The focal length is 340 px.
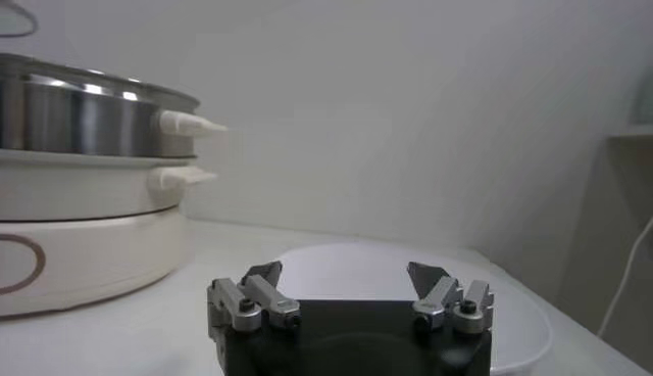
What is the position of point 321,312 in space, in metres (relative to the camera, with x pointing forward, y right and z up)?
(0.160, -0.004, -0.057)

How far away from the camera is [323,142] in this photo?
2.256 ft

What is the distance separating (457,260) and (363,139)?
292 millimetres

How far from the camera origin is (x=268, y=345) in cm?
13.2

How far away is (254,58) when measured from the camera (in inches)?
26.26

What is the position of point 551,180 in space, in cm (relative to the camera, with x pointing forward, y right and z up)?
(69.8, 46.0, 2.4)

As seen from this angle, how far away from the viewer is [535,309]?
1.177 ft

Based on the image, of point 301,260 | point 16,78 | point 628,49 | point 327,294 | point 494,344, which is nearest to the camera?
point 16,78

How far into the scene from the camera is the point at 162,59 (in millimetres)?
675

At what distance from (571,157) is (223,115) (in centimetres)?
71.9

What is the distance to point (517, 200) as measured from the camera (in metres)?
0.705

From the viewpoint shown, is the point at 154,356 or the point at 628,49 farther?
the point at 628,49

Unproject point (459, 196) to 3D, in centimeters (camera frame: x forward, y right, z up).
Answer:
(70.3, 26.9, -1.0)

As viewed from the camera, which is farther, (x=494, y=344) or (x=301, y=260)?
(x=301, y=260)

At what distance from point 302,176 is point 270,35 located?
28.3cm

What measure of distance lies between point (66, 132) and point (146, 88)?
78 mm

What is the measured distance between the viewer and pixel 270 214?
2.344 feet

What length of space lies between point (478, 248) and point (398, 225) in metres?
0.180

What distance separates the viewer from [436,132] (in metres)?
0.681

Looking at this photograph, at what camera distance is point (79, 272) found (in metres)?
0.300

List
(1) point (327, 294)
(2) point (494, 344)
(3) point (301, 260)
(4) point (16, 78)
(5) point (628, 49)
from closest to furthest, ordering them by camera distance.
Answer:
(4) point (16, 78), (2) point (494, 344), (1) point (327, 294), (3) point (301, 260), (5) point (628, 49)

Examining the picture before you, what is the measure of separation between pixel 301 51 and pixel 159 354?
1.872ft

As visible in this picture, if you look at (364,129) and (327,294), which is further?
(364,129)
